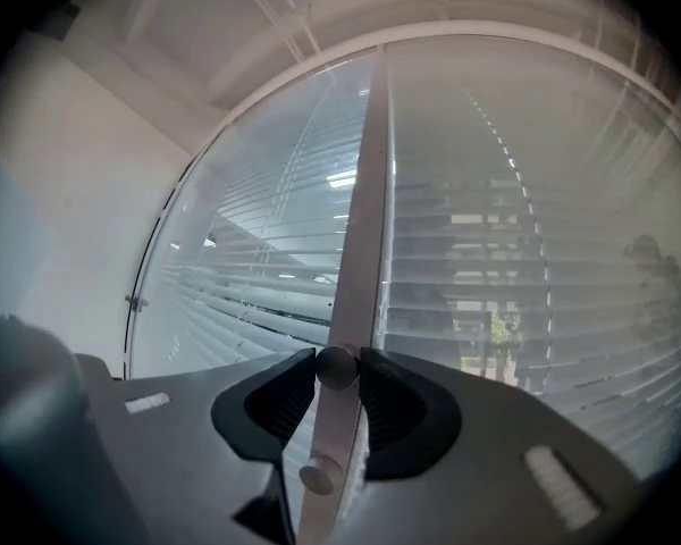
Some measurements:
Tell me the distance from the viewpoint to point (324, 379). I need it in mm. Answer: 106 mm.
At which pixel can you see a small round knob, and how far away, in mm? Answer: (335, 366), 106 mm
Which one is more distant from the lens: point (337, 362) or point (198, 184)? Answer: Point (198, 184).
